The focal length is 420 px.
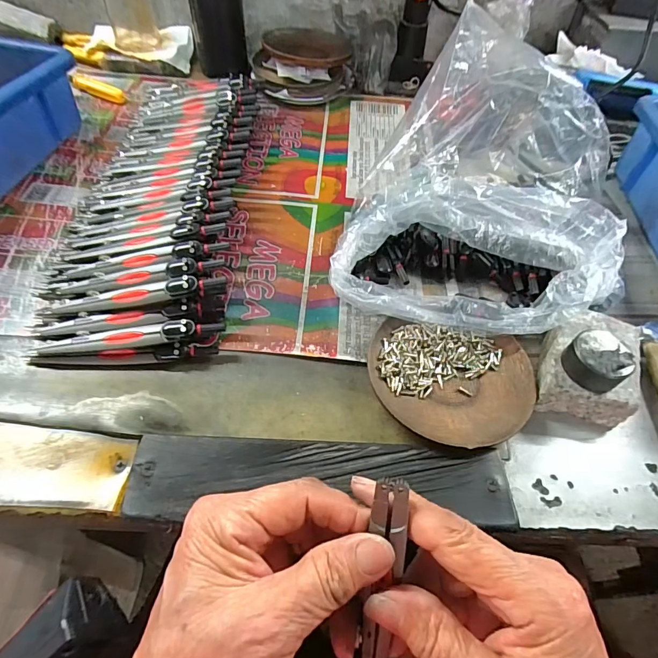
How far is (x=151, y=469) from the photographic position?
24.6 centimetres

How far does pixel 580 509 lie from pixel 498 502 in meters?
0.059

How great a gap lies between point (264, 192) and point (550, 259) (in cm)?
27.1

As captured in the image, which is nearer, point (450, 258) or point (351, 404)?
point (351, 404)

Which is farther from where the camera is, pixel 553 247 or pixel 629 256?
pixel 629 256

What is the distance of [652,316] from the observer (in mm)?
367

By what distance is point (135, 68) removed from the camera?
0.548 meters

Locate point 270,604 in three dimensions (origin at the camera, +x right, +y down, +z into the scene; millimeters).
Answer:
(-21, 98, 147)

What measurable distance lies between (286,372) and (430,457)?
0.113 meters

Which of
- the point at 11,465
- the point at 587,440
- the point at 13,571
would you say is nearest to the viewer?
the point at 11,465

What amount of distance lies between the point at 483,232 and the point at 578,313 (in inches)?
3.84

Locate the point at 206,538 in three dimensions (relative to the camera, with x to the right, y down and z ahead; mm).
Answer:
(-47, 80, 159)

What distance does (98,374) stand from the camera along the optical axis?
289 millimetres

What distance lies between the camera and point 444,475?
10.07 inches

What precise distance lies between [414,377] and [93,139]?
0.437 meters

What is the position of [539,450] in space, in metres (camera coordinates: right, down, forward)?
(0.142, 0.082, 0.281)

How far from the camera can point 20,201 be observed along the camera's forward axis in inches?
15.27

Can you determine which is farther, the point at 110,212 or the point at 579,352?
the point at 110,212

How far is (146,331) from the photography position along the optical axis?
291mm

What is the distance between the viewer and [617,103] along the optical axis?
1.587 ft

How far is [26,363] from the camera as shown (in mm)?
292

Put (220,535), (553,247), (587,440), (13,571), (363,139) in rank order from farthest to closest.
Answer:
(363,139)
(13,571)
(553,247)
(587,440)
(220,535)

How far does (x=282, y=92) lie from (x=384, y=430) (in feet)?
1.429
